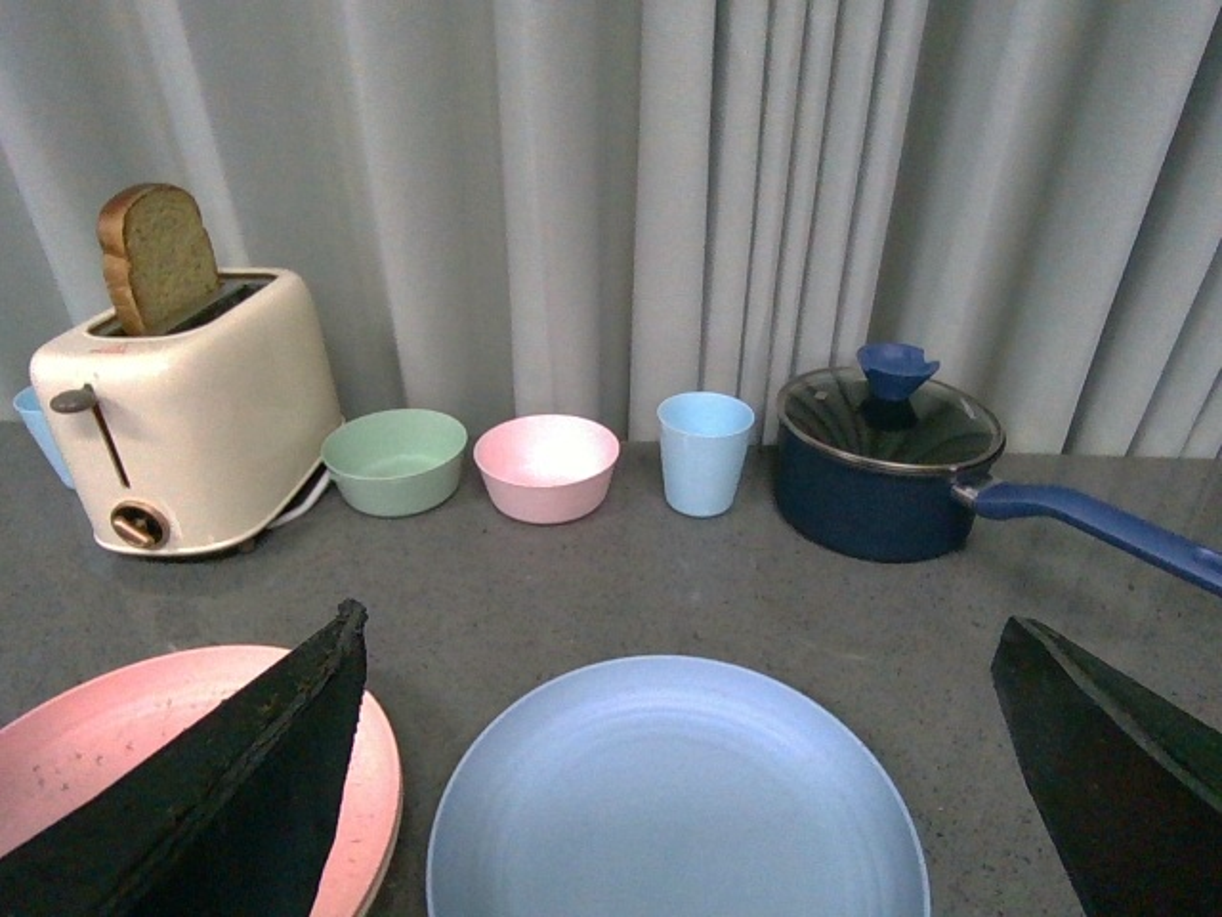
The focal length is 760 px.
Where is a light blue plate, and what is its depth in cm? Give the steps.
Position in the image: (678, 805)
Endpoints: (447, 786), (894, 786)
Size in the image = 894 - 447 = 447 px
Real size ≈ 21.6 cm
Depth = focal length · real size / size in the image = 760 · 21.6 / 447 = 36.7 cm
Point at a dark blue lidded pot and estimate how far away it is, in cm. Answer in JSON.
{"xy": [888, 465], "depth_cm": 51.9}
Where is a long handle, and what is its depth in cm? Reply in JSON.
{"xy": [1108, 530], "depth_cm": 44.9}
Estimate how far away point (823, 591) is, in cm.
53.5
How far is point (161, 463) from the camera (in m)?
0.499
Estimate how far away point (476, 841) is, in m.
0.356
